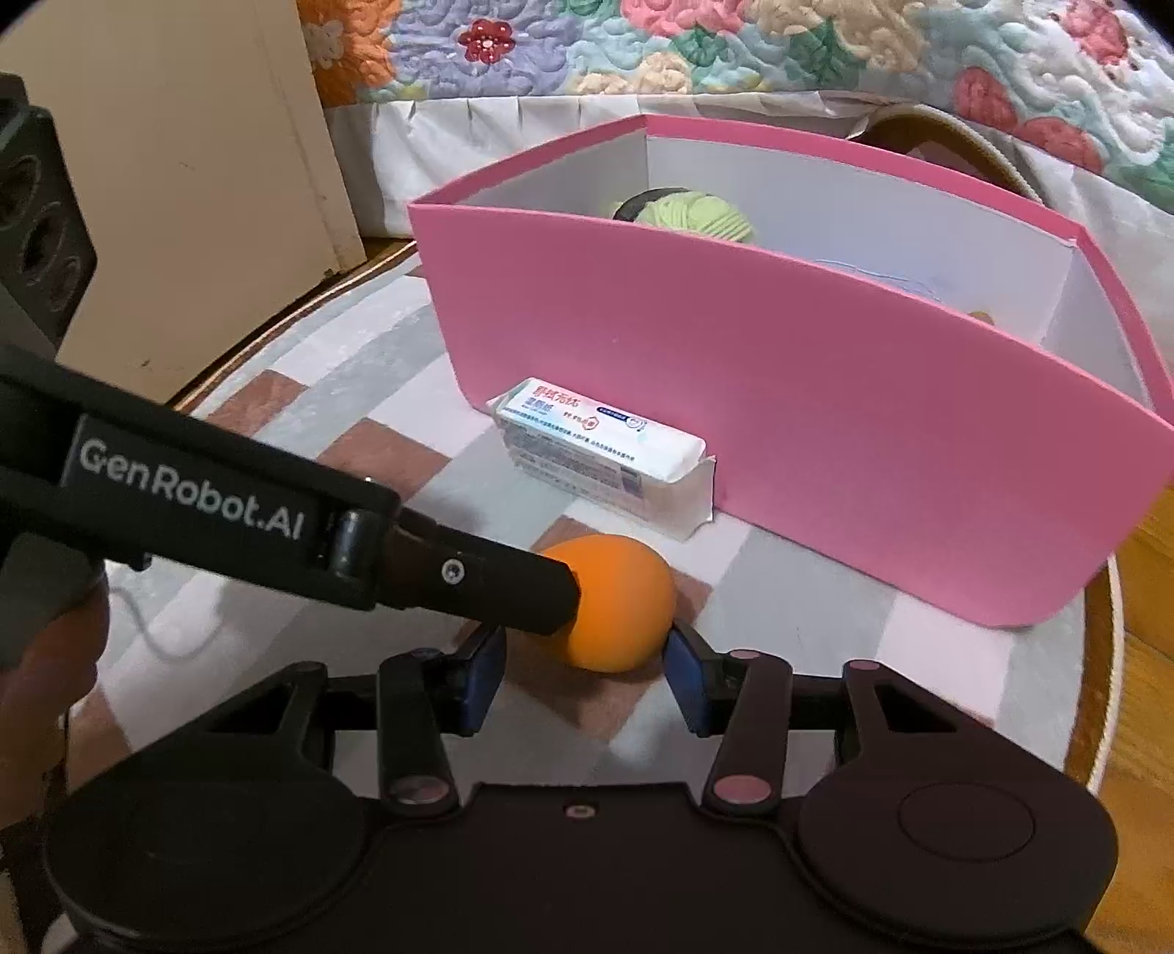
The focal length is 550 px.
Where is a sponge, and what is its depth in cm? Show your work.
Location: (624, 601)
Edge pixels: (606, 534), (624, 672)
Size in the image = √((624 - 606)² + (672 - 534)²) = 139 px
Physical size ≈ 3.6 cm
Distance = focal length × physical size / size in the image = 550 × 3.6 / 139 = 14.2 cm
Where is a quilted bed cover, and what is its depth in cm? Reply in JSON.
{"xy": [734, 52], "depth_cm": 28.3}
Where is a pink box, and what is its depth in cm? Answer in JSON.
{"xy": [807, 410], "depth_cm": 15.1}
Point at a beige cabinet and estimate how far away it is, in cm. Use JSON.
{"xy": [183, 183], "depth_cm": 26.5}
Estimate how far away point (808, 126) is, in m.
0.31
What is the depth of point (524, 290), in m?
0.18
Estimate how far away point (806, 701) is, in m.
0.09
